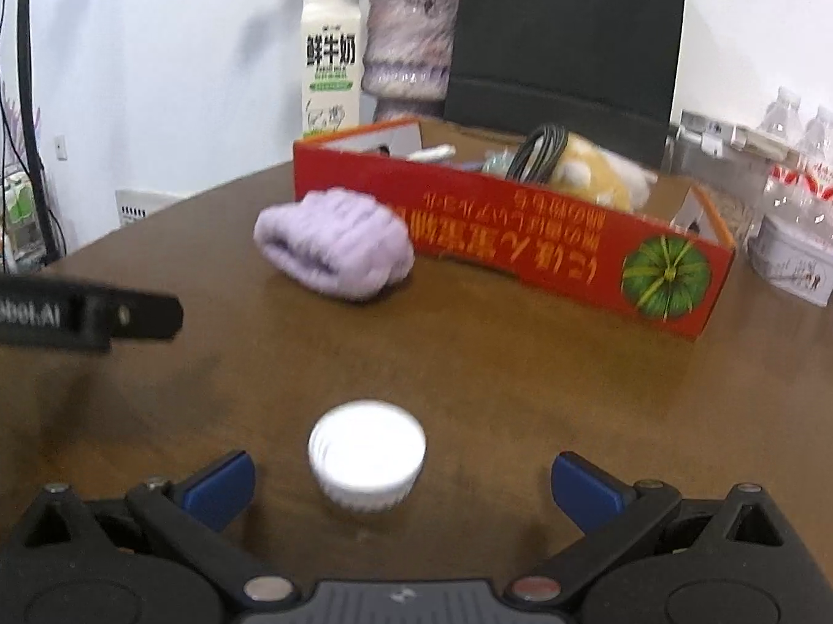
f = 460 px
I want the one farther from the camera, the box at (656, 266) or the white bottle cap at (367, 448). The box is farther.
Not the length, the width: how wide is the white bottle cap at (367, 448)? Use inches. That'd be about 1.6 inches.
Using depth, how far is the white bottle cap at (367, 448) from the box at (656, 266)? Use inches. Straight line: 8.2 inches.
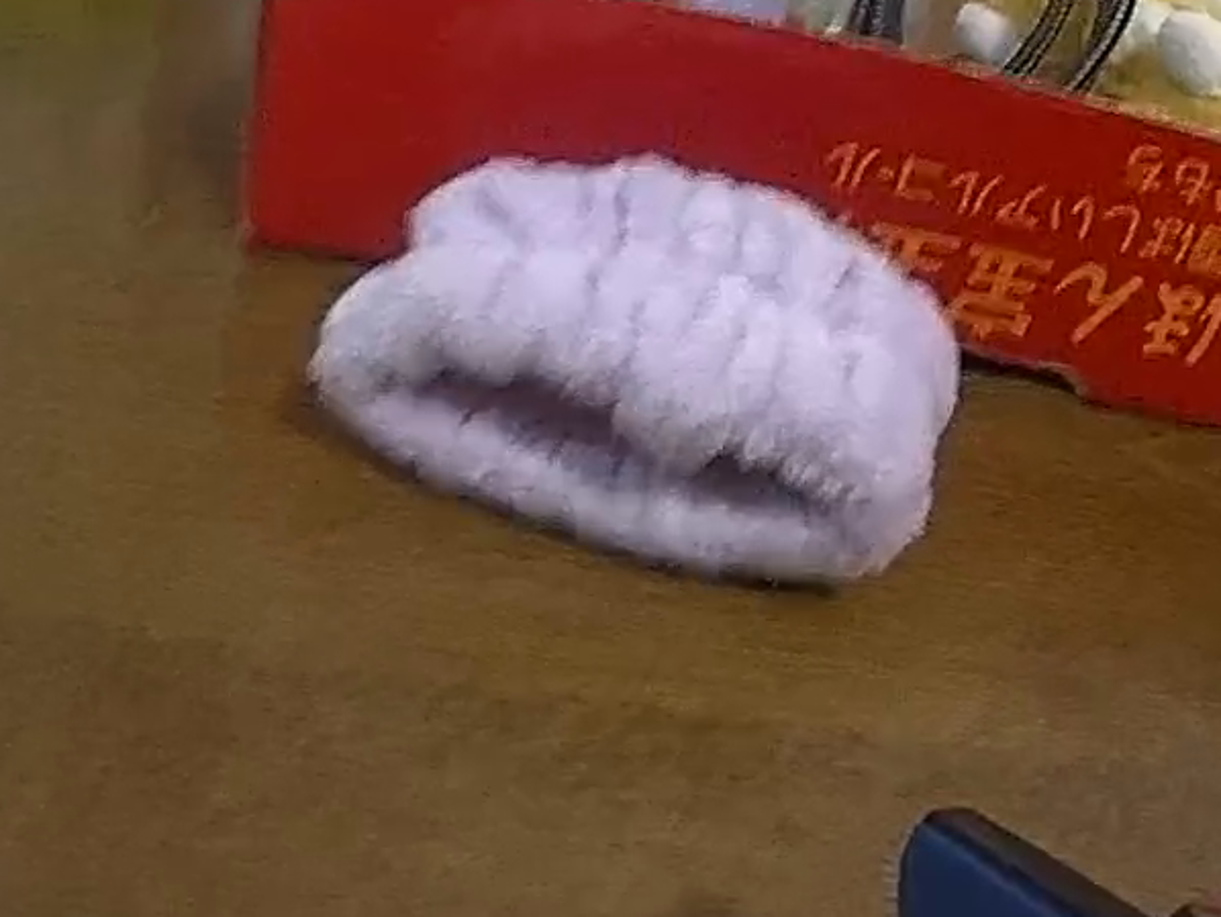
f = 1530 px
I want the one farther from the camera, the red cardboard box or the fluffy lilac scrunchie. The red cardboard box is farther.
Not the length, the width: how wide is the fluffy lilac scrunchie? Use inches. That'd be about 2.5 inches.
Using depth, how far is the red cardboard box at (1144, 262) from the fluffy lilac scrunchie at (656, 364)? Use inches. Straight line: 5.7 inches.
